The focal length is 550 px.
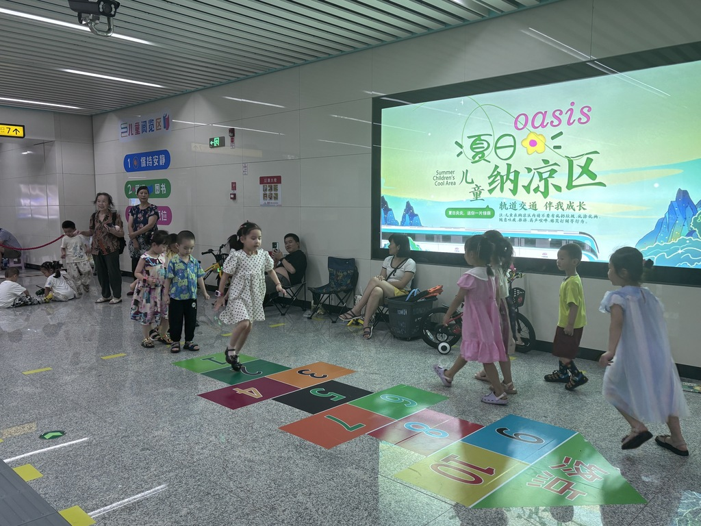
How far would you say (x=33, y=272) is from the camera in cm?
1306

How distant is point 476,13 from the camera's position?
5.99 m

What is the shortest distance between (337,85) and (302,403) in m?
4.87

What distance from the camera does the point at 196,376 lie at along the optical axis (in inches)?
202

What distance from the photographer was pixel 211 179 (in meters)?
9.82

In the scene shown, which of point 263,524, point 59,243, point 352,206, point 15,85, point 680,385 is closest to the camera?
point 263,524

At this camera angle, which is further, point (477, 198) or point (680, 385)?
point (477, 198)

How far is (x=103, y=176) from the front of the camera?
1258 centimetres

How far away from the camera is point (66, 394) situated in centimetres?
459

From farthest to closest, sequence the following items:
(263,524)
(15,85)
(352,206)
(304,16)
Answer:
(15,85), (352,206), (304,16), (263,524)

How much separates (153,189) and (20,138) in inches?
107

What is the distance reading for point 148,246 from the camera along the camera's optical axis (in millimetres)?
9156

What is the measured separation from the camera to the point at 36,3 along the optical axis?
5.62 m

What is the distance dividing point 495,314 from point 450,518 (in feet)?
6.69

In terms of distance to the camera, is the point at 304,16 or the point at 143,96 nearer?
the point at 304,16

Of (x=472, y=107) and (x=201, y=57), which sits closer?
(x=472, y=107)

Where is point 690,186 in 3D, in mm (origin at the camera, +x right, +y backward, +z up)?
(3091, -4961, 694)

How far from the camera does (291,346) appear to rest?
245 inches

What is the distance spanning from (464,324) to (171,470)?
8.15 ft

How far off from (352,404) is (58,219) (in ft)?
35.5

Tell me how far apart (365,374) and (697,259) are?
3222mm

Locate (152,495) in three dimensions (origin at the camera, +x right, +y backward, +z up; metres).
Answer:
(-1.08, -2.96, -1.26)

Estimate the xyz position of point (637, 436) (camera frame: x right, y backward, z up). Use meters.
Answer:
(1.79, -3.39, -1.08)
